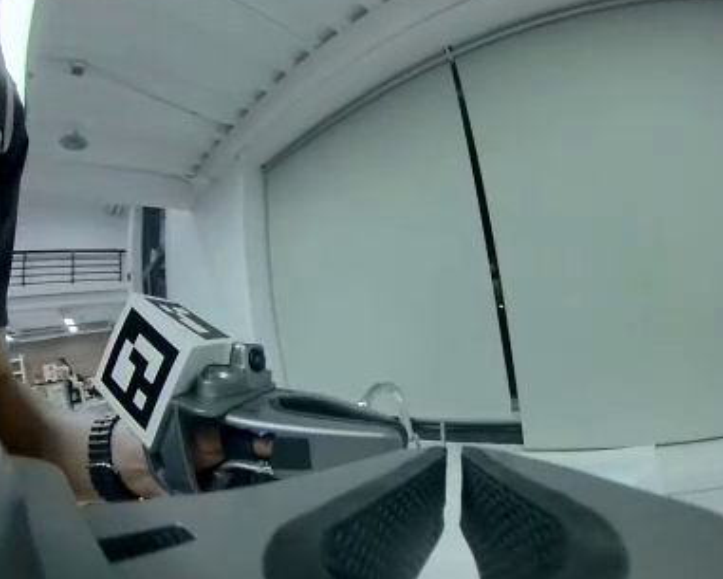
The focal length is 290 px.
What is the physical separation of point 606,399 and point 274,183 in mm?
2708

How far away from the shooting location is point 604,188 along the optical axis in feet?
2.89

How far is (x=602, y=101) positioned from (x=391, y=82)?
120.9 cm

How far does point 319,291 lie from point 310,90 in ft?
4.34

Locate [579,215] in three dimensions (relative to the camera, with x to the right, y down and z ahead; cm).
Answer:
(89.3, -33.5, 95.7)

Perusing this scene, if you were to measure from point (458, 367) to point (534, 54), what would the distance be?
5.528 ft

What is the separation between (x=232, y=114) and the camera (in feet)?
7.24

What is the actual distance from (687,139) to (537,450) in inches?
62.71

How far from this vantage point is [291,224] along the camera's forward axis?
7.365ft

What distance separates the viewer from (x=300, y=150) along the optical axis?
7.157ft

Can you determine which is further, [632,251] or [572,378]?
[572,378]

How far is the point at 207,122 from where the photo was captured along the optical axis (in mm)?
2225

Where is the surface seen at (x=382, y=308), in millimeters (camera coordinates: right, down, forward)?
(117, 109, 1668)

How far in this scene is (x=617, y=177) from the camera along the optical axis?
83.9 cm

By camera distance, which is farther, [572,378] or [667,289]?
[572,378]

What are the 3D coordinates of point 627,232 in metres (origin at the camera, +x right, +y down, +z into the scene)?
(1.042, -0.257, 0.822)

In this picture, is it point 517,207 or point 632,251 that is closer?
point 632,251

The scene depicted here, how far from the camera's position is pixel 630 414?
0.79 metres

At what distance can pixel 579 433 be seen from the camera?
3.068 ft

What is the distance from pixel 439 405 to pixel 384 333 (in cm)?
51.8

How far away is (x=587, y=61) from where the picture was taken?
2.880 ft

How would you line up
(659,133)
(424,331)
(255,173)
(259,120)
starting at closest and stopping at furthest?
(659,133) < (424,331) < (259,120) < (255,173)

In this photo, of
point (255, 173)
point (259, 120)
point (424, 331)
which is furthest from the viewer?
point (255, 173)
